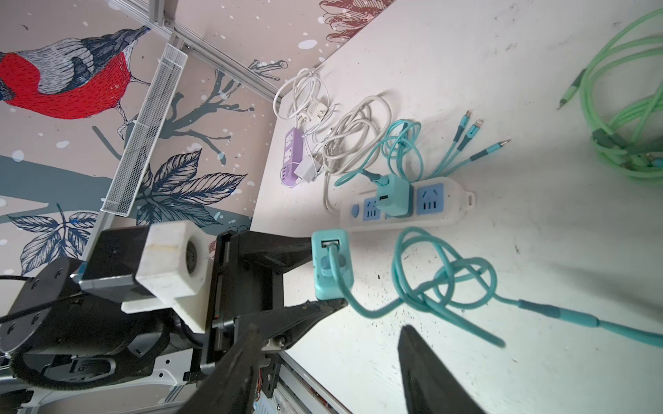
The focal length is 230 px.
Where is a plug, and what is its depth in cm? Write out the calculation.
Position in the image: (325, 237)
Edges: (313, 265), (351, 262)
Span in the image = sqrt((351 - 313)^2 + (265 - 262)^2) = 38 px
True span: about 2.5 cm
Distance = focal length * true span / span in the image = 230 * 2.5 / 38 = 15.1 cm
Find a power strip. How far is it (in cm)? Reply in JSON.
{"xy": [440, 199], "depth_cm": 27.1}
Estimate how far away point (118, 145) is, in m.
0.638
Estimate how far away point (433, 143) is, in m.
0.332
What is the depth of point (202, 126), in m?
0.774
